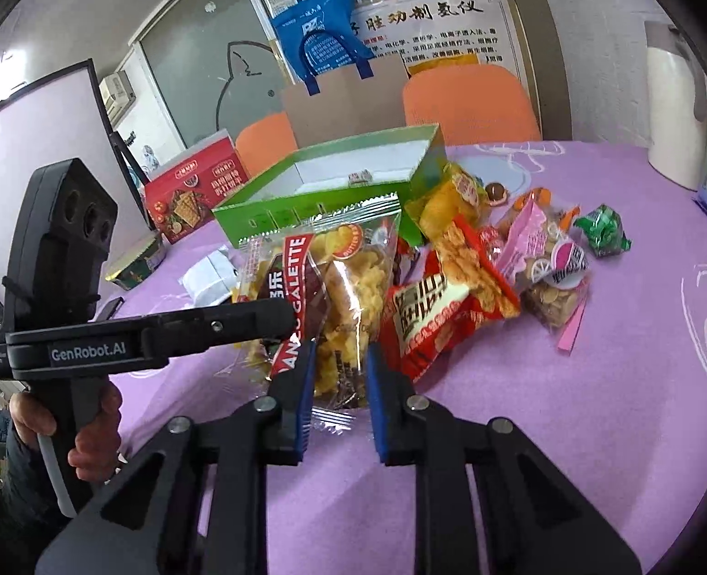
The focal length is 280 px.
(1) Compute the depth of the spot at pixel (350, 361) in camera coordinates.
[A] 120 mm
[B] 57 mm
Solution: [A] 120 mm
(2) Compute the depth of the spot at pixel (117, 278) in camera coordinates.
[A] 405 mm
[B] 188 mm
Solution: [A] 405 mm
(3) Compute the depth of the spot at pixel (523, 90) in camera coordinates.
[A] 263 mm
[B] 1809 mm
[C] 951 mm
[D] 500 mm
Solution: [D] 500 mm
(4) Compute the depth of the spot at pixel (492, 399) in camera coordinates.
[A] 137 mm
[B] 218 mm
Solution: [A] 137 mm
